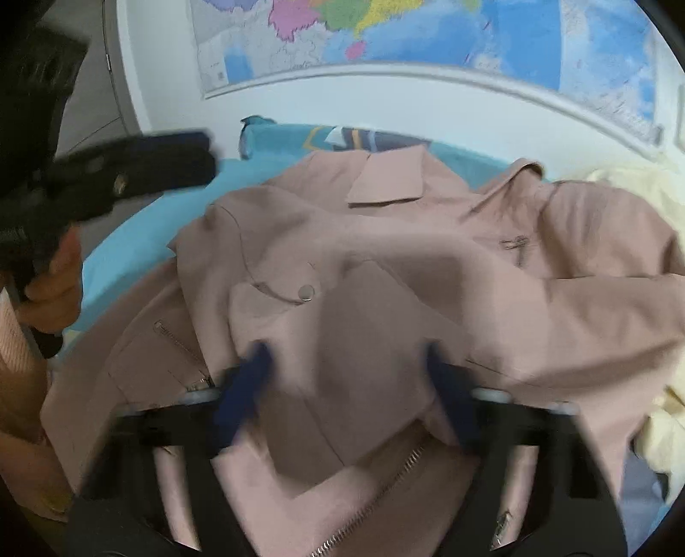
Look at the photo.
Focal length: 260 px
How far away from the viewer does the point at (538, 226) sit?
Somewhere near 18.1 centimeters.

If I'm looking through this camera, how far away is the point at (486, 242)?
Estimated at 20.2 centimeters.

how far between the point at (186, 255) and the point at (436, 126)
Best guess: 32.5 centimeters.

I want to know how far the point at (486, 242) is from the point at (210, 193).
approx 38.6 centimeters

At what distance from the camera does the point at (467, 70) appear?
Somewhere near 20.5 centimeters.

